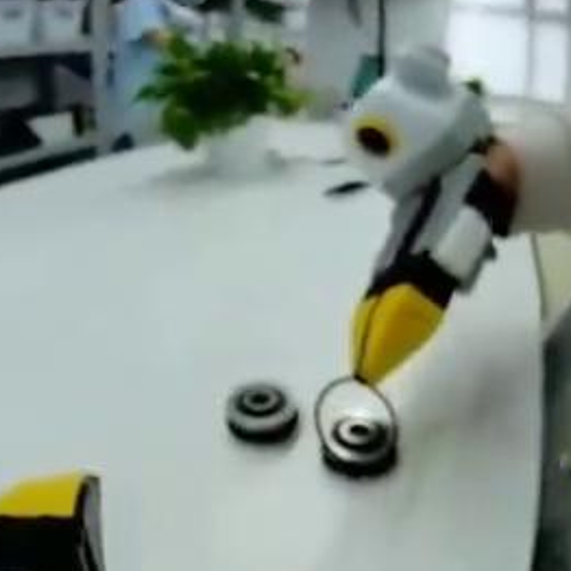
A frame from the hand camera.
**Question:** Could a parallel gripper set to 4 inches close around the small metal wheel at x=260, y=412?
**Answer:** yes

